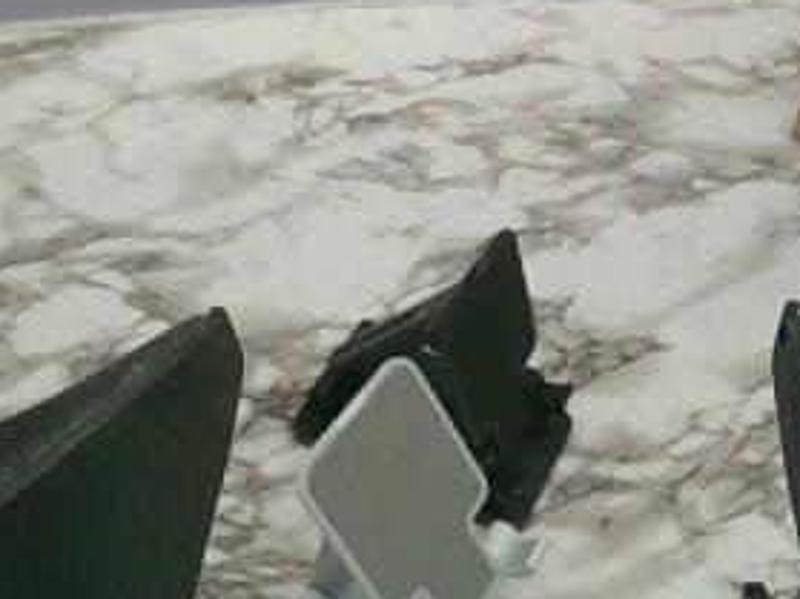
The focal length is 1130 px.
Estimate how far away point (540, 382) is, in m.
0.516
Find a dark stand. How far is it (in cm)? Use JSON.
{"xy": [471, 336], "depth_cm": 44.1}
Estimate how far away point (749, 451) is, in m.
0.539
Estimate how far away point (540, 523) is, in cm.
49.1
